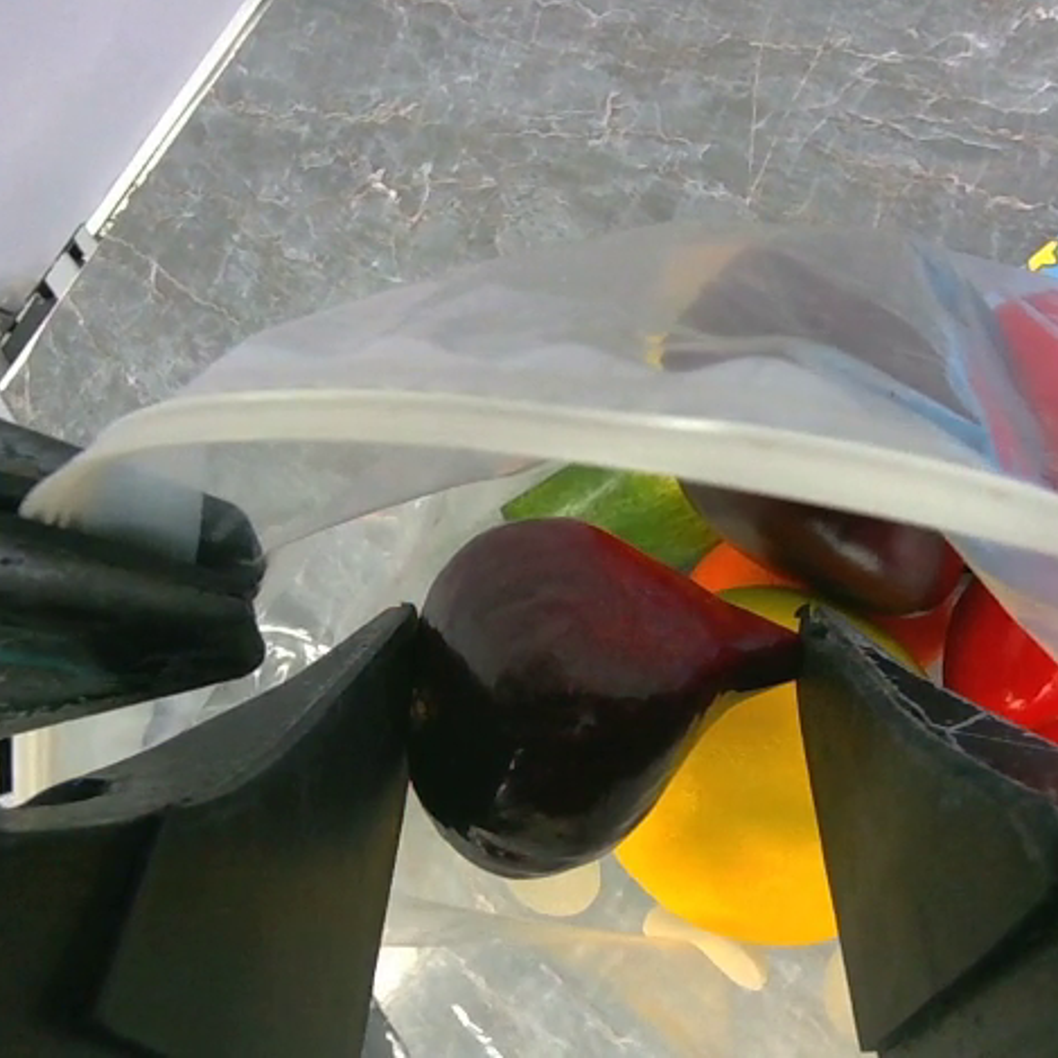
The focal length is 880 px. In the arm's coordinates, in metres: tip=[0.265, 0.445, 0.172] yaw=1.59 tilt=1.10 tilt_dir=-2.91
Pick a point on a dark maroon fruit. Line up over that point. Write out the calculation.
Dark maroon fruit: pixel (578, 662)
Going straight down, the gripper lands at: (609, 618)
Gap right in the image: about 0.010 m, ignoring height (the point only appears left of the landing spot because of the viewpoint)
Gap up in the image: about -0.007 m
Image right, in the arm's axes = (cos(yaw), sin(yaw)) = (cos(1.59), sin(1.59)) = (-0.019, 1.000)
Image up, in the arm's axes = (-sin(yaw), cos(yaw)) = (-1.000, -0.019)
Move = gap right * image right + gap up * image up = 0.010 * (-0.019, 1.000) + (-0.007) * (-1.000, -0.019) = (0.007, 0.010) m
New position = tip + move = (0.265, 0.445) + (0.007, 0.010) = (0.272, 0.455) m
Distance to move = sqrt(0.007^2 + 0.010^2) = 0.012 m
Lined up before moving (within 0.02 m)? 0.012 < 0.02, so yes
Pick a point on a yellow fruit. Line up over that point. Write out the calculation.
Yellow fruit: pixel (723, 853)
Going straight down, the gripper lands at: (609, 618)
Gap right in the image: about 0.008 m
Gap up in the image: about -0.045 m
Image right, in the arm's axes = (cos(yaw), sin(yaw)) = (cos(1.59), sin(1.59)) = (-0.019, 1.000)
Image up, in the arm's axes = (-sin(yaw), cos(yaw)) = (-1.000, -0.019)
Move = gap right * image right + gap up * image up = 0.008 * (-0.019, 1.000) + (-0.045) * (-1.000, -0.019) = (0.045, 0.009) m
New position = tip + move = (0.265, 0.445) + (0.045, 0.009) = (0.310, 0.454) m
Distance to move = sqrt(0.045^2 + 0.009^2) = 0.046 m
Lined up before moving (within 0.02 m)? 0.046 >= 0.02, so no
